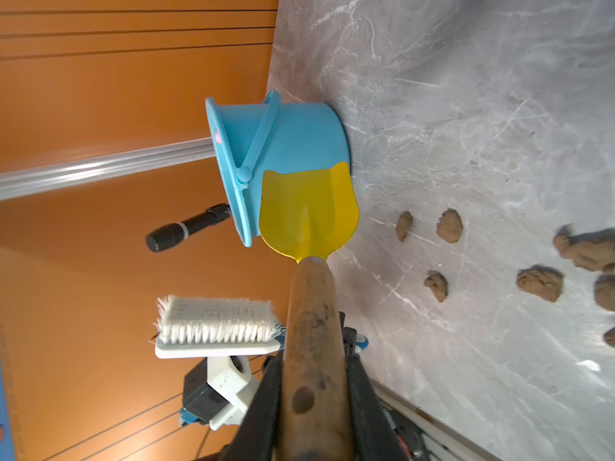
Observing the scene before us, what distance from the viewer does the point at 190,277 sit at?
2.536 ft

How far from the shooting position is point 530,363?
0.719 feet

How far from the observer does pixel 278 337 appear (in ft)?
0.697

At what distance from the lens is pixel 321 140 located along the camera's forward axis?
36.3 centimetres

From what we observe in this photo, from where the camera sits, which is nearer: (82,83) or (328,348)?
(328,348)

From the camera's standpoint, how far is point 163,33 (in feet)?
1.593

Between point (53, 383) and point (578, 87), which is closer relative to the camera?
point (578, 87)

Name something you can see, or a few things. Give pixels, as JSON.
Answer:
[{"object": "hand trowel", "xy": [307, 208]}]

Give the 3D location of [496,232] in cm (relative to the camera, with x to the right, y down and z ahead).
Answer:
(16.1, 0.2, 21.4)

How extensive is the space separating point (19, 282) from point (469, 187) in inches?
38.80

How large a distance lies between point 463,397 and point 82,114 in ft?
2.831

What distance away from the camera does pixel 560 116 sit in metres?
0.154

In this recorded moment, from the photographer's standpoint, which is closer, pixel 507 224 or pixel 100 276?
pixel 507 224

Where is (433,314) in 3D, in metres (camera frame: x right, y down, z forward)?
(0.157, 0.097, 0.317)

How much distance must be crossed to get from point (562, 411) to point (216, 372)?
280mm

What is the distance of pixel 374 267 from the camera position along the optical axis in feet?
1.371

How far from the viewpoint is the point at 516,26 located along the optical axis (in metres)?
0.162

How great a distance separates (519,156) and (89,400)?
37.32 inches
